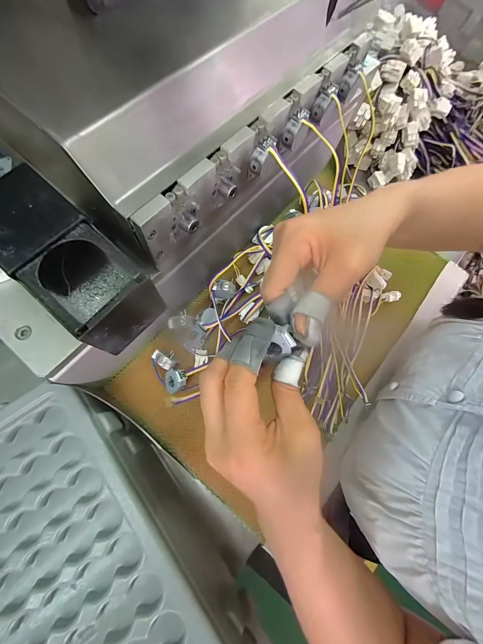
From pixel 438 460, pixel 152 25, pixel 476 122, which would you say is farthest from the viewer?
pixel 476 122

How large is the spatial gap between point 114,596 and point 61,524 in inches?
3.10

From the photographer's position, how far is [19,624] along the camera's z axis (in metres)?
0.205

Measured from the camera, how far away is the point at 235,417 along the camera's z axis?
0.439ft

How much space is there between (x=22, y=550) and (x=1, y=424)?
0.376 feet

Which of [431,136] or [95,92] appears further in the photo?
[431,136]

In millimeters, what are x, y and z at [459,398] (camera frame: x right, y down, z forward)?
(158, 57, 189)

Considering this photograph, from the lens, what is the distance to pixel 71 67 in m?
0.222

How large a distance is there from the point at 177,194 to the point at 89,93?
0.166 meters

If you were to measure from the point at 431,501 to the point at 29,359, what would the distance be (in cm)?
29.7

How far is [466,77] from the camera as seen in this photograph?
0.556 meters

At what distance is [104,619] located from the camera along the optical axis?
213mm

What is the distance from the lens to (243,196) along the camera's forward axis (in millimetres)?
250

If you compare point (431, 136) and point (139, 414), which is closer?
point (139, 414)

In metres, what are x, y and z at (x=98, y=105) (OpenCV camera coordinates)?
(-0.136, -0.204, 0.245)

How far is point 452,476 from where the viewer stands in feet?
0.536

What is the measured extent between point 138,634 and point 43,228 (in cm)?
33.1

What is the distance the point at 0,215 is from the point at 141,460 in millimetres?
248

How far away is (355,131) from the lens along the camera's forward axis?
48.1cm

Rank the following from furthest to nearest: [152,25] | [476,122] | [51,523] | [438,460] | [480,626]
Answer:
[476,122], [51,523], [152,25], [438,460], [480,626]

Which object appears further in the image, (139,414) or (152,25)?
(139,414)

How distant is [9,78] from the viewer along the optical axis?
0.213 m

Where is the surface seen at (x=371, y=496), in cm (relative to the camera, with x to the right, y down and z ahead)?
(10.4, 14.2, 20.4)
